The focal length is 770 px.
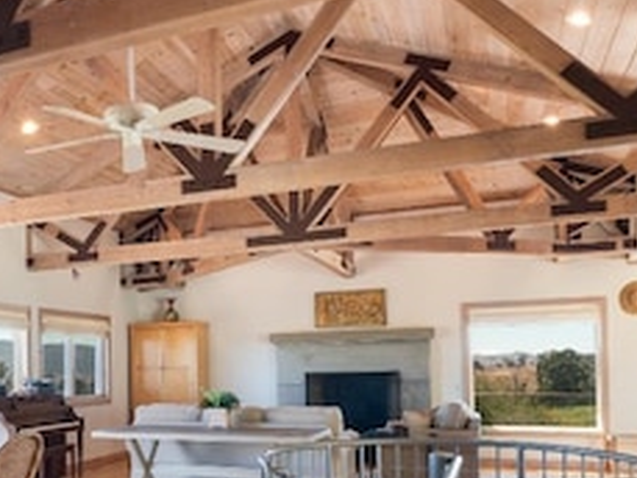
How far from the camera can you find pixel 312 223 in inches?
303

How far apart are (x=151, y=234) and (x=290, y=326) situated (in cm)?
250

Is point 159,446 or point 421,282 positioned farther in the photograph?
point 421,282

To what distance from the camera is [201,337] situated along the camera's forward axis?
10.9 meters

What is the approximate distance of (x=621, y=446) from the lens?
10.5 meters

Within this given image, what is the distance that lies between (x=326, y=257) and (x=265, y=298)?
1.34 meters

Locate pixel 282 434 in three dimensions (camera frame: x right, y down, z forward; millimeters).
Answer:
(-312, 1615, 6252)

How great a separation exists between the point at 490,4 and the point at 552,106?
125 inches

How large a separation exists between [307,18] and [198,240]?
220 centimetres

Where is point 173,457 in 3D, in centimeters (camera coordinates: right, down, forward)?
(-131, 199, 670)

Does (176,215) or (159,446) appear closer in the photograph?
(159,446)

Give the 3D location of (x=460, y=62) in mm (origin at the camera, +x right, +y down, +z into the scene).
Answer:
(974, -1298, 6677)

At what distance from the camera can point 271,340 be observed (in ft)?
36.9

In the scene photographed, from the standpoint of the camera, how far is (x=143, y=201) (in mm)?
5647

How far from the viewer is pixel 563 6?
17.4ft

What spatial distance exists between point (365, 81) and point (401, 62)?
615mm

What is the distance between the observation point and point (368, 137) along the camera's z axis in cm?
674

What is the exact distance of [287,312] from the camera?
1139 cm

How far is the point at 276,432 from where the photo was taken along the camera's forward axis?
6.38 meters

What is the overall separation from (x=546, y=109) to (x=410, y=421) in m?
3.06
